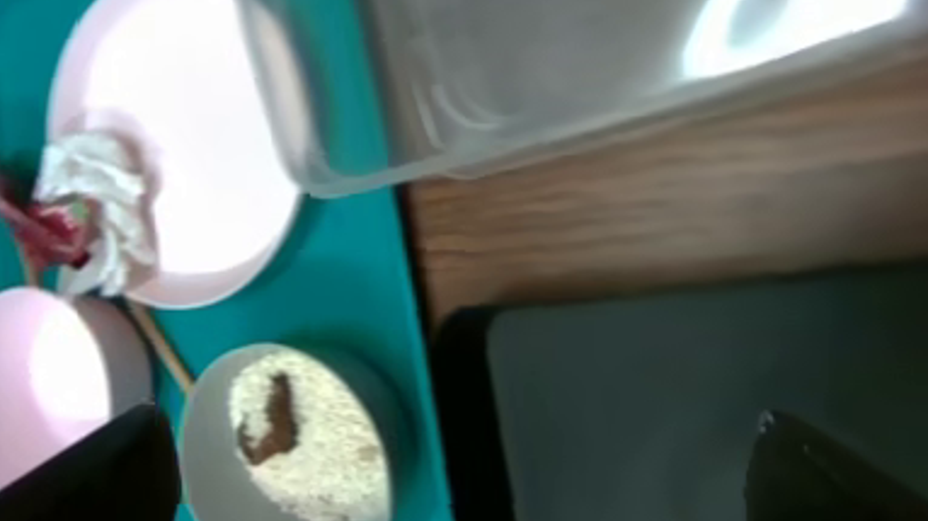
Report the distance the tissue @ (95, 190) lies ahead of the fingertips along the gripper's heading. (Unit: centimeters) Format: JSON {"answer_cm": 31}
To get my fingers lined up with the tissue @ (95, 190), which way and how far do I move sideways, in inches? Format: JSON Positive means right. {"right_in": -8}
